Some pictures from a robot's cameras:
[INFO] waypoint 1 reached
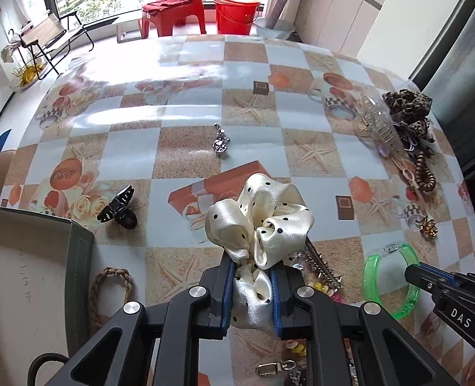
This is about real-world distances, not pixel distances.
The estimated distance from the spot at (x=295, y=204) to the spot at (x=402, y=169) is 22 centimeters.
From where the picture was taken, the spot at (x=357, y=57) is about 58 centimeters away.
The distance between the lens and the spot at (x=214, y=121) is 23 centimeters.
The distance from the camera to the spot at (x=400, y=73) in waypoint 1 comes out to 40 centimeters.
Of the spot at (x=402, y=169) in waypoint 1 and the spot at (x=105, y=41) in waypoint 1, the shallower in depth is the spot at (x=402, y=169) in waypoint 1.
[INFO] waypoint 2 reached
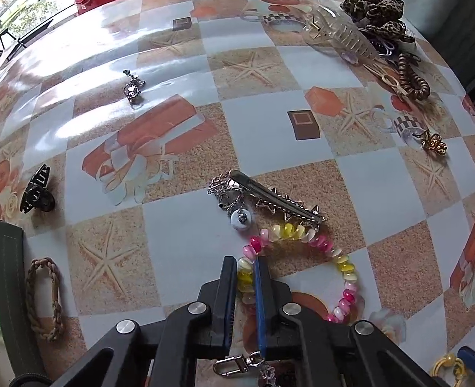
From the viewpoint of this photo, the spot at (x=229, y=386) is 10 centimeters away.
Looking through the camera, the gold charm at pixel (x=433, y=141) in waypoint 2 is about 16 centimeters away.
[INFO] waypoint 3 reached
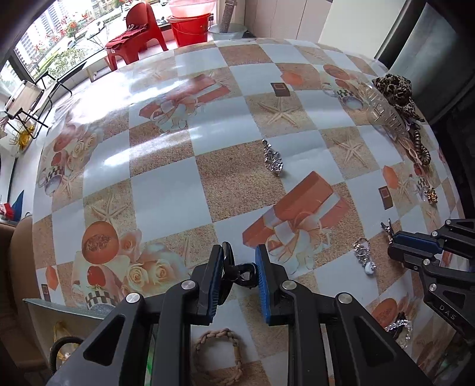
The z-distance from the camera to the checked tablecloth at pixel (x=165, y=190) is 15 centimeters.
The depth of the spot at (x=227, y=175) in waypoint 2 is 14 centimeters.
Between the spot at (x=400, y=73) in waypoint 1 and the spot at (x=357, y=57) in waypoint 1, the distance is 24 centimeters.
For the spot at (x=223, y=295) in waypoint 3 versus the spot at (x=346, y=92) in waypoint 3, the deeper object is the spot at (x=346, y=92) in waypoint 3.
